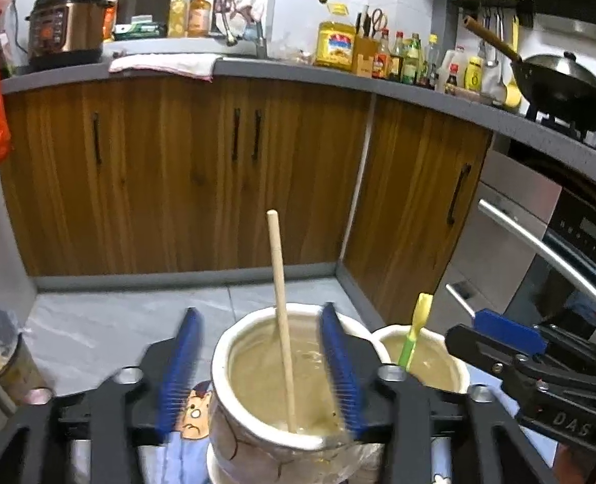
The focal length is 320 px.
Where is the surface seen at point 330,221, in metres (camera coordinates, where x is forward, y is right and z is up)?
(1.141, 0.118, 0.074)

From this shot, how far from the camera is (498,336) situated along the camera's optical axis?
0.595ft

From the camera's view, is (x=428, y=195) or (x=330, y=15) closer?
(x=428, y=195)

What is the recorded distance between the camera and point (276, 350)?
0.545ft

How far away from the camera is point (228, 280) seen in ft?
3.742

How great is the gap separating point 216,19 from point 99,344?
1.340 metres

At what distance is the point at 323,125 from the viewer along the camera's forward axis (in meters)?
0.934

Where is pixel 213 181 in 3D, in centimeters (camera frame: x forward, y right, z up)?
(91.1, -25.1, 18.2)

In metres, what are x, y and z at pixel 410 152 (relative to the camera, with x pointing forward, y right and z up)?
(0.812, 0.313, 0.242)

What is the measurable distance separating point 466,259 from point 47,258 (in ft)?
4.103

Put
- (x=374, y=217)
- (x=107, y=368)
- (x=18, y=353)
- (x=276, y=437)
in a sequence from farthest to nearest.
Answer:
(x=374, y=217) > (x=107, y=368) > (x=18, y=353) > (x=276, y=437)

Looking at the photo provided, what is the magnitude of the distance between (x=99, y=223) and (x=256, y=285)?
2.040 feet

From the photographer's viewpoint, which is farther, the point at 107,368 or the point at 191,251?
the point at 191,251

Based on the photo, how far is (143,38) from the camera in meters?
1.025

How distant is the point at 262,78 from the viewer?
796 mm

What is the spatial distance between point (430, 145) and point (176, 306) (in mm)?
940

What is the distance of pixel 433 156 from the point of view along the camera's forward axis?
72.8 cm

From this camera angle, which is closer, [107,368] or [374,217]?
[107,368]

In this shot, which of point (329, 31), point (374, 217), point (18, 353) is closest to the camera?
point (18, 353)

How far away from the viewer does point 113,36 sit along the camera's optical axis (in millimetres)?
978

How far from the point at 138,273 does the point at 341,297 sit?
29.78 inches

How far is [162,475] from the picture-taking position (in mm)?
179

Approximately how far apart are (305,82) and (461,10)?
938 mm
